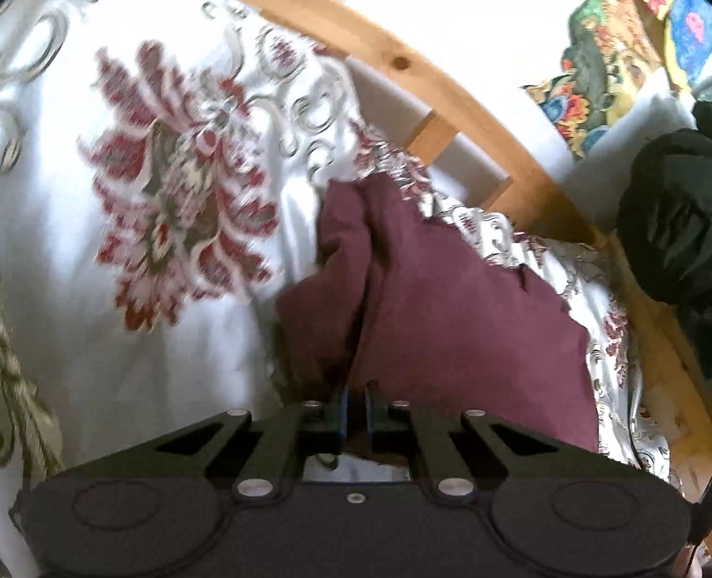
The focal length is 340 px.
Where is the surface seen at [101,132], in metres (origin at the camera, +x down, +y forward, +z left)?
(-0.068, 0.104, 0.107)

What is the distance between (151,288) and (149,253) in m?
0.02

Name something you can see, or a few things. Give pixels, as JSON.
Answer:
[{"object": "maroon garment", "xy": [444, 311]}]

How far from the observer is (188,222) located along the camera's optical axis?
0.528 feet

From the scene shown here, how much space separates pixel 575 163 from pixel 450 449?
28.67 inches

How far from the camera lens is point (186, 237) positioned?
0.520 ft

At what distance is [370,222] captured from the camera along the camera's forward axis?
0.852 ft

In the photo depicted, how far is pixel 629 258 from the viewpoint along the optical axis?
0.43 m

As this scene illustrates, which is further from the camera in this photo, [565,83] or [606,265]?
[606,265]

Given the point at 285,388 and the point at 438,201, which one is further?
the point at 438,201

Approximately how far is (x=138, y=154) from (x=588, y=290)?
0.62 metres

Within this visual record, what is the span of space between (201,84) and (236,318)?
15.7 cm

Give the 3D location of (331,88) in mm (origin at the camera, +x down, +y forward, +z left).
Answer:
(-218, 326, 26)

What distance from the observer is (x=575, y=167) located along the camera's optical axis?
57.9cm

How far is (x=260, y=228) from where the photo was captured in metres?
0.22

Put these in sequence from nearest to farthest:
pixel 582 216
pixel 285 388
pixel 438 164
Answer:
pixel 285 388 < pixel 438 164 < pixel 582 216

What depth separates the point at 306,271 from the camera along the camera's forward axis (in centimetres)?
23.1

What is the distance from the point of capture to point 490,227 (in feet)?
1.61
